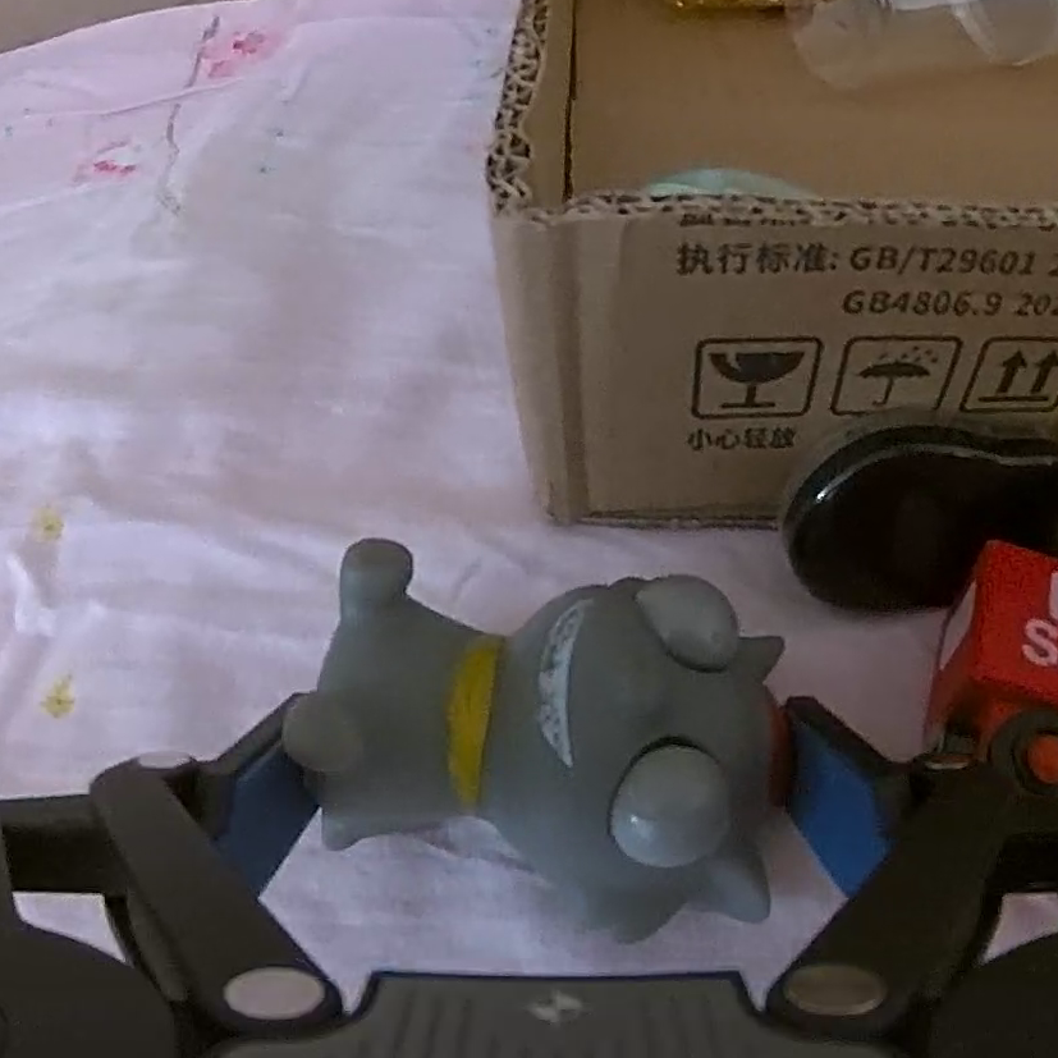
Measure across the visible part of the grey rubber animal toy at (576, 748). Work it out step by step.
Physical size ≈ 6.7 cm
Opposite edges: (286, 714), (770, 771)
Size in the image = sqrt((770 - 286)^2 + (771 - 714)^2) = 487 px
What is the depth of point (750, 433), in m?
0.161
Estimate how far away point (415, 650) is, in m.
0.131
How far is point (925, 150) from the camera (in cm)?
24.3
